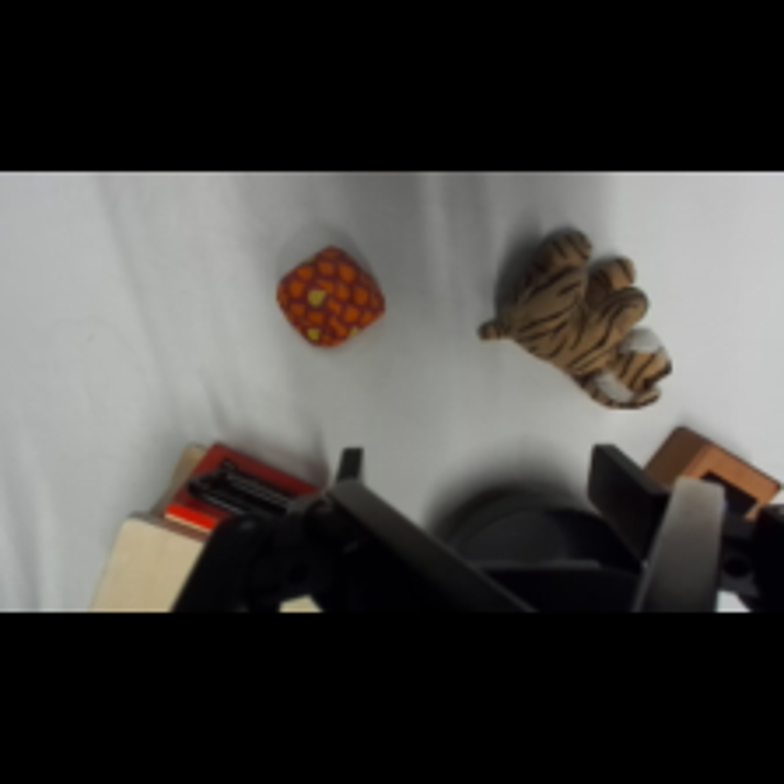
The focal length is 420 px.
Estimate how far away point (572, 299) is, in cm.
26.2
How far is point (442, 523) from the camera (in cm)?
39.0
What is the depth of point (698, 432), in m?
0.38
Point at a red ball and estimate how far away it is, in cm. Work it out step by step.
Position in the image: (330, 295)
Endpoints: (290, 323), (366, 273)
Span in pixels = √((366 - 290)² + (323 - 273)²) = 91 px
Physical span ≈ 6.2 cm
Distance = focal length × physical span / span in pixels = 420 × 6.2 / 91 = 28.6 cm
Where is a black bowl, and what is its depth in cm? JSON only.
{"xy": [526, 530], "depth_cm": 39.2}
